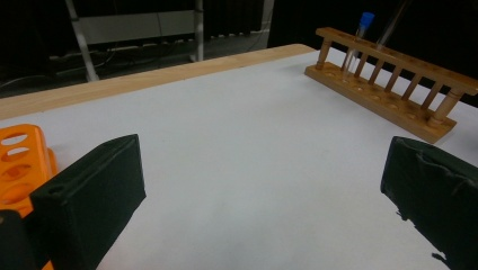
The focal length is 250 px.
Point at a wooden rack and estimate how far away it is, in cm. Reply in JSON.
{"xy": [427, 123], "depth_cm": 34.2}
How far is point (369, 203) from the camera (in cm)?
24.7
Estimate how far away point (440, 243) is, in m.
0.066
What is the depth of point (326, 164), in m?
0.284
